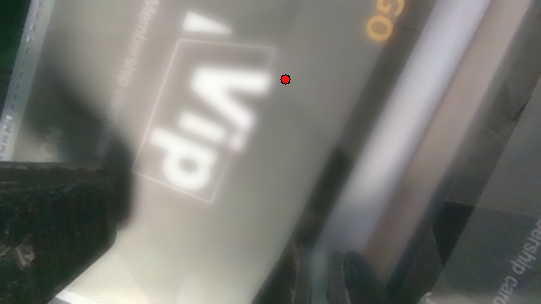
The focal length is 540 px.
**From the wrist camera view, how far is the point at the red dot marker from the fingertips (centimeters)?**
3.8 centimetres

